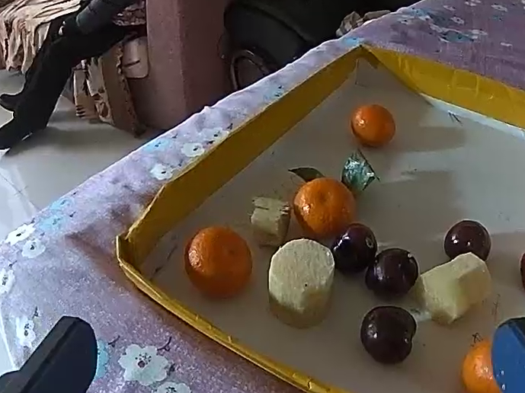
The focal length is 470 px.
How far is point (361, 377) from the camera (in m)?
0.215
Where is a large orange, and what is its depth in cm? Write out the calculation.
Pixel: (215, 257)
Edge pixels: (218, 226), (218, 298)
Size in the image = 298 - 226 = 72 px
Physical size ≈ 3.8 cm
Depth = focal length * physical size / size in the image = 470 * 3.8 / 72 = 24.8 cm
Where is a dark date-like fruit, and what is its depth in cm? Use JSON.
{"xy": [388, 329], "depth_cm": 21.3}
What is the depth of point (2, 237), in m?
1.308
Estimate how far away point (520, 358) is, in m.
0.090
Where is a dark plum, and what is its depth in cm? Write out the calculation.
Pixel: (393, 274)
Edge pixels: (377, 295), (408, 252)
Size in the image = sqrt((408 - 377)^2 + (295 - 252)^2) = 53 px
Physical size ≈ 2.9 cm
Depth = focal length * physical size / size in the image = 470 * 2.9 / 53 = 25.7 cm
